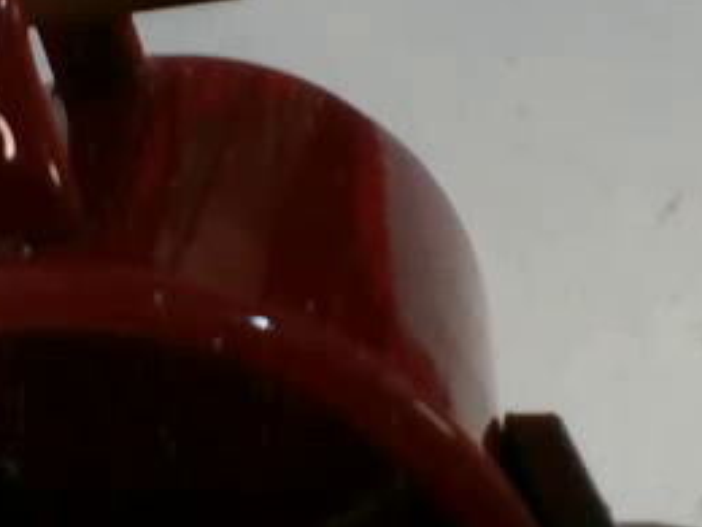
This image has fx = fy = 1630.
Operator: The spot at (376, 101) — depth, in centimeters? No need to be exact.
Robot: Approx. 53cm
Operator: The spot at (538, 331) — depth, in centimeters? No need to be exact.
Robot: Approx. 51cm
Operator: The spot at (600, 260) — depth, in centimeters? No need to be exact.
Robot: Approx. 52cm
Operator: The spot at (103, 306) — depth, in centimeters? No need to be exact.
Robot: Approx. 13cm
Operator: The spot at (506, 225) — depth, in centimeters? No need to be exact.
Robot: Approx. 52cm
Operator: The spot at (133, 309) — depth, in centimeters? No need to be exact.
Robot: Approx. 13cm
